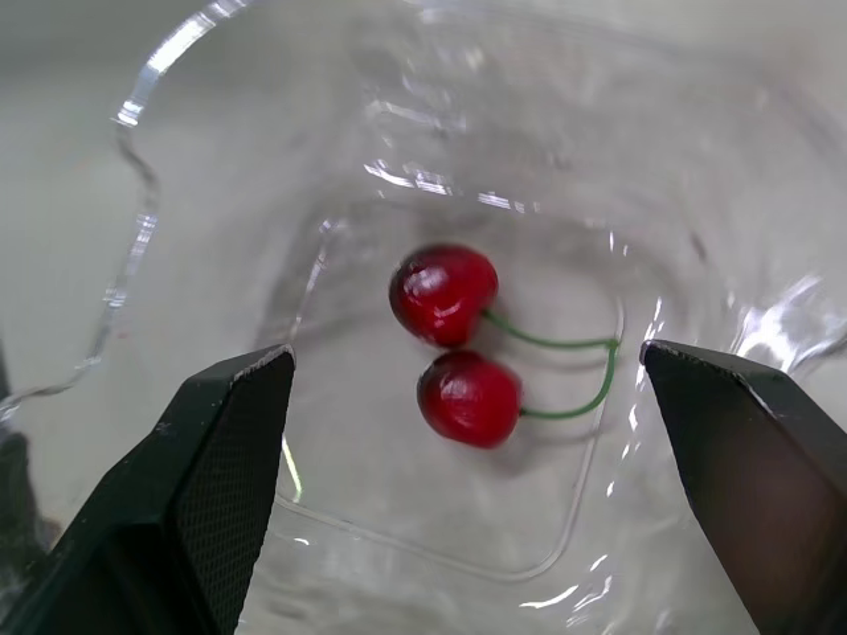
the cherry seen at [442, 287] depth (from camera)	15.0 cm
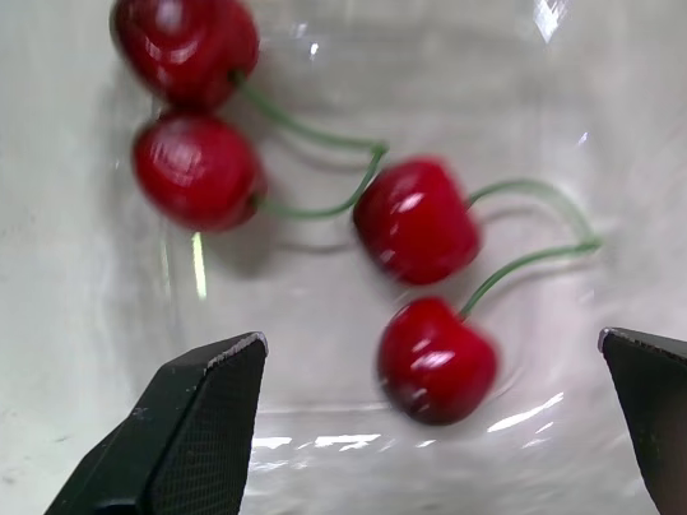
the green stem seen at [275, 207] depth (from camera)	13.3 cm
